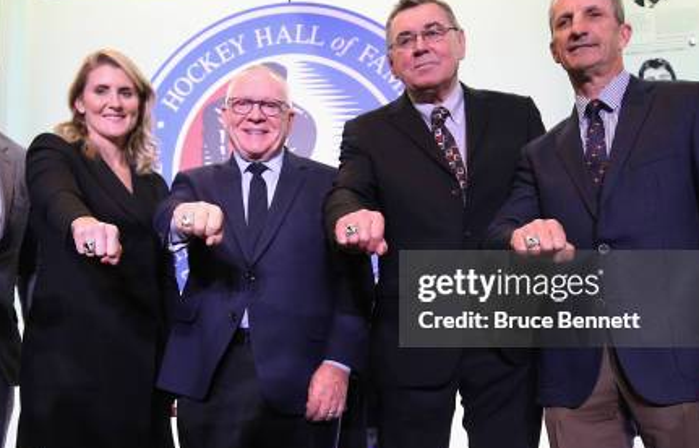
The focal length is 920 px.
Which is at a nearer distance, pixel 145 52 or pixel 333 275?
pixel 333 275

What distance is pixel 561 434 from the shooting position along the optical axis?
2.23 meters

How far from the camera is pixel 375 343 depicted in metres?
2.50

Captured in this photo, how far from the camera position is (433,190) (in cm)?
249

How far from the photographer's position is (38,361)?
2.45m

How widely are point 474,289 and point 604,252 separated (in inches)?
14.4

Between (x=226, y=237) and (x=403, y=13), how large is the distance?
0.86 metres

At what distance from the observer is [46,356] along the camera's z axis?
245 cm

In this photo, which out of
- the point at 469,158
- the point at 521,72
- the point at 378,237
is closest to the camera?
the point at 378,237

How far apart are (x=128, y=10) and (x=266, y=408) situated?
8.96 ft

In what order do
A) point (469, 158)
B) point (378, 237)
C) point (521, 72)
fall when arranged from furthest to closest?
point (521, 72), point (469, 158), point (378, 237)

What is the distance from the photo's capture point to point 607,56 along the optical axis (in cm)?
242

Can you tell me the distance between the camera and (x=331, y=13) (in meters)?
4.35

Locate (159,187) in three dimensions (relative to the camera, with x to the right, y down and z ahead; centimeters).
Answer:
(-57, -11, 276)

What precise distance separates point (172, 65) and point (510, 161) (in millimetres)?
2300

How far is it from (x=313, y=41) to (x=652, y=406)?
269 cm

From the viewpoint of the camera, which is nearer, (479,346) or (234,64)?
(479,346)

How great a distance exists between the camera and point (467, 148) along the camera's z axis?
8.52 feet

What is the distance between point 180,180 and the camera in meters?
2.61

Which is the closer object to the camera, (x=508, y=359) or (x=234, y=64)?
(x=508, y=359)

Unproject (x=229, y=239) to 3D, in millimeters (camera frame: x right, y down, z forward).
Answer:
(-329, 42, 2509)

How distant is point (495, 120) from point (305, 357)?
86 cm

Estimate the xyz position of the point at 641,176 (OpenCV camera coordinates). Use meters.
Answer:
(0.70, -0.11, 2.22)
